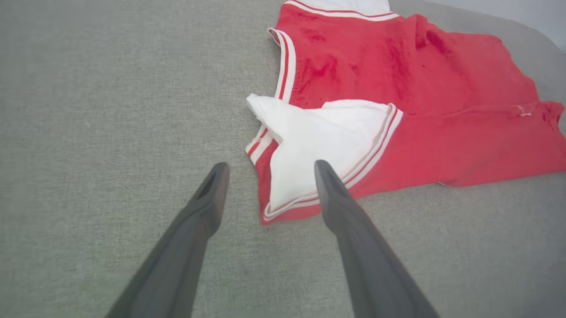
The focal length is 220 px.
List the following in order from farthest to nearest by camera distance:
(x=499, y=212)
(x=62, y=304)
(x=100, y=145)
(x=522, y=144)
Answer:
1. (x=522, y=144)
2. (x=499, y=212)
3. (x=100, y=145)
4. (x=62, y=304)

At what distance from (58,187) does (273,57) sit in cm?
22.5

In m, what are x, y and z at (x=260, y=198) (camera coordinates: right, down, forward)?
(-0.018, 0.039, 0.180)

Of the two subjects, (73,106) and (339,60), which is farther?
(339,60)

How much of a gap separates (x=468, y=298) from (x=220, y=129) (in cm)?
27.8

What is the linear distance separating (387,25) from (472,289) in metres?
0.313

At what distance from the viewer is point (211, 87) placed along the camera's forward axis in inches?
8.36

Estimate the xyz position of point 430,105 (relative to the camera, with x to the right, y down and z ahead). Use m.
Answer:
(0.173, -0.055, 0.252)

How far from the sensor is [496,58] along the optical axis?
1.078 feet

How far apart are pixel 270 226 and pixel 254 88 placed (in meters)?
0.133

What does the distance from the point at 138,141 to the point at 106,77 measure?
7.9 centimetres

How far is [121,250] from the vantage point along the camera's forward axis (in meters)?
0.150

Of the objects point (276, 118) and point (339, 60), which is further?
point (339, 60)

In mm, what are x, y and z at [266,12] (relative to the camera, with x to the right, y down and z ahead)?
(-20, -180, 277)

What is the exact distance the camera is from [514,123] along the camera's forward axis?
10.40 inches

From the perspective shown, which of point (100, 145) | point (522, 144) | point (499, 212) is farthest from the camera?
point (522, 144)

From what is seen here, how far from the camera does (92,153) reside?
17.1cm

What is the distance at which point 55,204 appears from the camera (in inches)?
6.05

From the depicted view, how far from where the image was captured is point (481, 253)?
0.211 metres

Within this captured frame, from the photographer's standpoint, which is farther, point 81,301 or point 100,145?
point 100,145

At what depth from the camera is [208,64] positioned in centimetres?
22.3

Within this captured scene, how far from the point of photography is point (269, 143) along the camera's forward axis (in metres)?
0.188

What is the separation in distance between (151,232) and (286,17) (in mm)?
270
